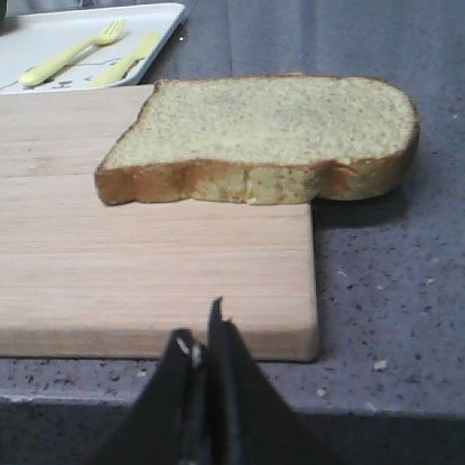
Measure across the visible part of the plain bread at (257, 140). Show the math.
Physical span ≈ 14.0 cm
Edge pixels: (116, 141), (417, 139)
Apparent span = sqrt((417 - 116)^2 + (141 - 139)^2) = 301 px
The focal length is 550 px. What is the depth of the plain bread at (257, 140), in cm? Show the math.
Depth = focal length * physical span / apparent span = 550 * 14.0 / 301 = 25.6 cm
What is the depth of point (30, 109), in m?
0.378
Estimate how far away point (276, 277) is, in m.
0.200
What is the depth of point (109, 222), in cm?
24.6
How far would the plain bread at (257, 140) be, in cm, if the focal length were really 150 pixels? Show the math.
Depth = focal length * physical span / apparent span = 150 * 14.0 / 301 = 7.0 cm
